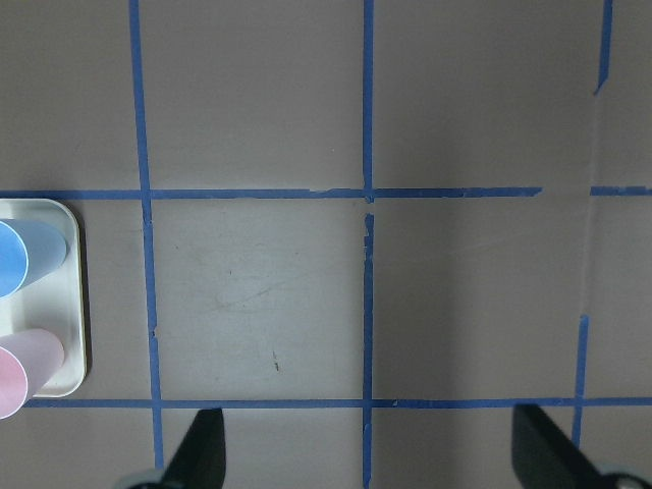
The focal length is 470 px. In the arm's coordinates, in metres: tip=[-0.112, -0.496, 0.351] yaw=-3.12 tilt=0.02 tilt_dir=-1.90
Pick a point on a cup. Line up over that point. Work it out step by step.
Cup: pixel (33, 351)
Spot straight below the gripper: (340, 267)
Gap right in the picture ≈ -0.311 m
Gap up in the picture ≈ -0.073 m
Picture right, in the arm's axes = (cos(yaw), sin(yaw)) = (cos(-3.12), sin(-3.12)) = (-1.000, -0.022)
Picture up, in the arm's axes = (-sin(yaw), cos(yaw)) = (0.022, -1.000)
Move = gap right · picture right + gap up · picture up = -0.311 · (-1.000, -0.022) + (-0.073) · (0.022, -1.000) = (0.309, 0.080) m
Goal = tip + move = (-0.112, -0.496) + (0.309, 0.080) = (0.197, -0.416) m
Length of the move = √(0.309² + 0.080²) = 0.319 m
Lined up before the move (within 0.02 m)? 0.319 ≥ 0.02, so no
